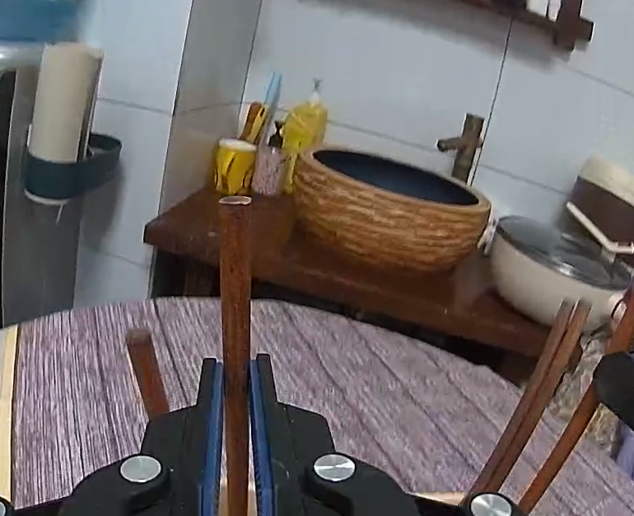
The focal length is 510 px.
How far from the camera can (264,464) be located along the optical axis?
0.277 ft

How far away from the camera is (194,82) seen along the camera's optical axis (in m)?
0.853

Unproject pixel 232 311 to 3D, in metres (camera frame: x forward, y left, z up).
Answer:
(0.115, 0.019, -0.012)

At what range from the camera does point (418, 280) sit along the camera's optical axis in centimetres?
86.1

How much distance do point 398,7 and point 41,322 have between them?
3.227 feet

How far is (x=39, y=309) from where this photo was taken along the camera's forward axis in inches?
32.44

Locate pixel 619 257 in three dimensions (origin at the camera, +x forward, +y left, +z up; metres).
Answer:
(0.836, -0.579, -0.004)

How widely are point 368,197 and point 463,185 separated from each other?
34.1cm

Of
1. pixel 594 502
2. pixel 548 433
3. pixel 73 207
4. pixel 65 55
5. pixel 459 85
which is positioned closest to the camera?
pixel 594 502

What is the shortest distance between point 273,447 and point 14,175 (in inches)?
28.18

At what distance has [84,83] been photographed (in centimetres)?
61.2

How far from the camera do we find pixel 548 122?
108.1cm

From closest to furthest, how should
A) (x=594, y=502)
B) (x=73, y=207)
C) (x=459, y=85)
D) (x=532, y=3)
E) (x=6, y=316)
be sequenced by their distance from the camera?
(x=594, y=502)
(x=6, y=316)
(x=73, y=207)
(x=532, y=3)
(x=459, y=85)

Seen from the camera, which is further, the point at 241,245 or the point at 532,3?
the point at 532,3

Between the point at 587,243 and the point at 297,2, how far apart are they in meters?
0.814

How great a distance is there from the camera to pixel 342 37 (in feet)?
3.555

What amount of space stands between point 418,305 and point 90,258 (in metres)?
0.620

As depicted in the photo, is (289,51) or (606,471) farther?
(289,51)

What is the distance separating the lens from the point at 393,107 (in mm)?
1120

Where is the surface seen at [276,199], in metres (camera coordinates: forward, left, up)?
(1.081, 0.087, 0.126)

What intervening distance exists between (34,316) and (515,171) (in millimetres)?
1081

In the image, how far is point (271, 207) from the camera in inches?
40.35

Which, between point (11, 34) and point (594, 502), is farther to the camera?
point (11, 34)
